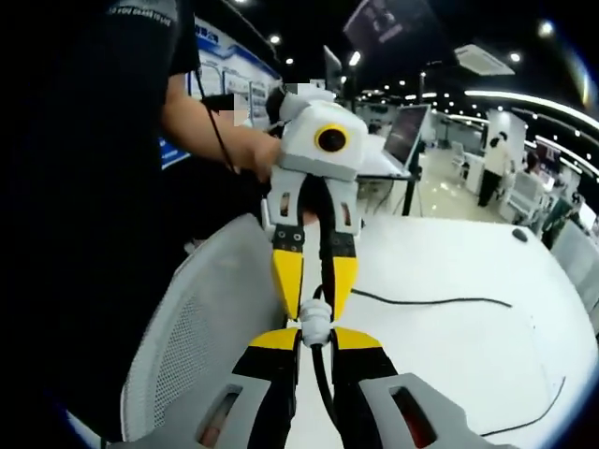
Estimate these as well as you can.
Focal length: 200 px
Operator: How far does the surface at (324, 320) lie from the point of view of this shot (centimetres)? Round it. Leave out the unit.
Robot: 12
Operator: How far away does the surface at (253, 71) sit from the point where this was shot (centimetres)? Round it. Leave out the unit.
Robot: 211
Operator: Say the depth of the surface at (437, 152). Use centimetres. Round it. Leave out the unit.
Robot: 424
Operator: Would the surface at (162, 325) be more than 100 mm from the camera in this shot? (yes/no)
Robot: Yes.
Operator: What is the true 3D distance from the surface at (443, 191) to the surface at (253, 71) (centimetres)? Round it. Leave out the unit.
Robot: 381
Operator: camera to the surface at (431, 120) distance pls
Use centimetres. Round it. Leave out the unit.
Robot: 419
